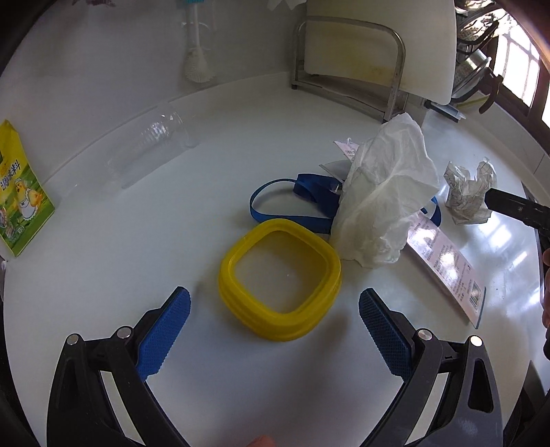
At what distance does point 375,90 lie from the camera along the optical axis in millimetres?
270

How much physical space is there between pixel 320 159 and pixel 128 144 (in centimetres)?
26.2

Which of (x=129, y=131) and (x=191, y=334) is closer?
(x=191, y=334)

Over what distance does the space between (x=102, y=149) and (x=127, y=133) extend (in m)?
0.045

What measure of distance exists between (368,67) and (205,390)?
0.423m

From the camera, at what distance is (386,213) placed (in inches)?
4.45

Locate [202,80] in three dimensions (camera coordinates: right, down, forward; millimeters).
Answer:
(-113, -232, 254)

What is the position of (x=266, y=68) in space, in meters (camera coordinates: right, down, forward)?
(-0.017, -0.307, 0.315)

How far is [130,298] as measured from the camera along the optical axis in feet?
0.393

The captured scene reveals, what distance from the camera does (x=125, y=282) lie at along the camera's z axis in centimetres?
12.7

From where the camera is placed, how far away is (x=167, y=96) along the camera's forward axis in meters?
0.243

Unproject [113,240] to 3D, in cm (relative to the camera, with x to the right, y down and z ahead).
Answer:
(-14.6, 1.0, 14.9)

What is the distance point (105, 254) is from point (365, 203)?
0.208 m

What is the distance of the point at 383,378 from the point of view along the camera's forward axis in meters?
0.090

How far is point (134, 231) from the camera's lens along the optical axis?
155 millimetres

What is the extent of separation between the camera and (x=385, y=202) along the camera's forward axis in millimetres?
113

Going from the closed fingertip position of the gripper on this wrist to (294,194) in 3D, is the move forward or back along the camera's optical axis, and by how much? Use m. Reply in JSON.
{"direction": "forward", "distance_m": 0.047}

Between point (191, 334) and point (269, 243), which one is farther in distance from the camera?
point (269, 243)

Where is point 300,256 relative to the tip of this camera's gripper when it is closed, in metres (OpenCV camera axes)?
(0.018, -0.017, 0.012)

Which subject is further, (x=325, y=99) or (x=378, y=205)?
(x=325, y=99)

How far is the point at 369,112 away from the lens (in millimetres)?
291

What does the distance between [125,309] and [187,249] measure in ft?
0.220

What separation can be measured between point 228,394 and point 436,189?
0.175 meters

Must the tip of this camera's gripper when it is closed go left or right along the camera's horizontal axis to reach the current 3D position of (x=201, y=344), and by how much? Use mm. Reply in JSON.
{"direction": "left", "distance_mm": 43}

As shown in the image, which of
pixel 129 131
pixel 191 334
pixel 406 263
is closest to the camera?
pixel 191 334

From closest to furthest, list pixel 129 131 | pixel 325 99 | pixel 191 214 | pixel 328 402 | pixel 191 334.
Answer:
pixel 328 402, pixel 191 334, pixel 191 214, pixel 129 131, pixel 325 99

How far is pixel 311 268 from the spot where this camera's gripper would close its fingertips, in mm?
27
